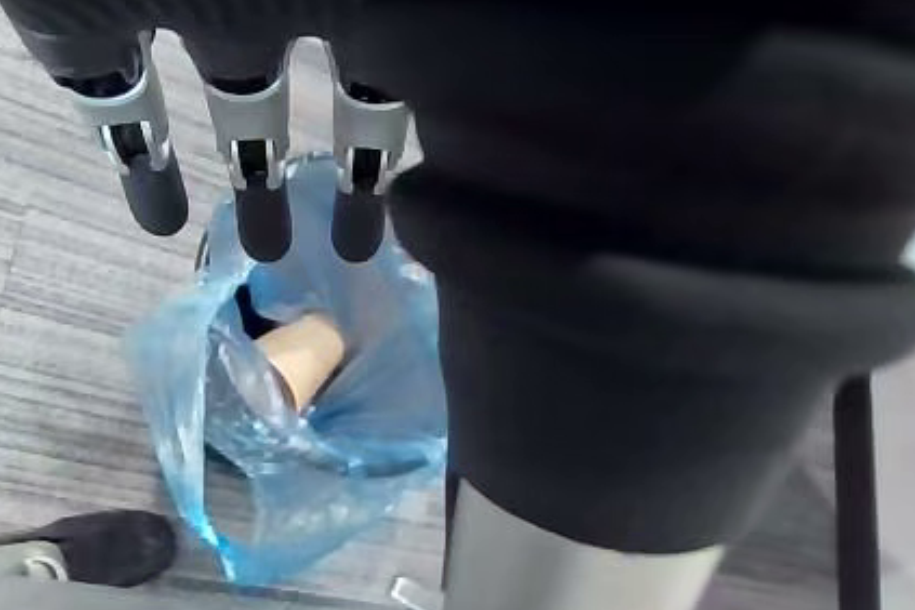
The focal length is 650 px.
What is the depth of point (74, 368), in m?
0.576
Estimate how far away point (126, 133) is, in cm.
13.9
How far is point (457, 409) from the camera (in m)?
0.077
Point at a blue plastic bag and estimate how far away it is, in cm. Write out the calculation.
Position in the image: (332, 470)
Edge pixels: (207, 236), (380, 518)
Size in pixels = sqrt((380 - 207)**2 + (518 - 236)**2) = 331 px
Real size ~ 20.6 cm
Distance from the camera = focal length * real size / size in pixels = 650 * 20.6 / 331 = 40.5 cm
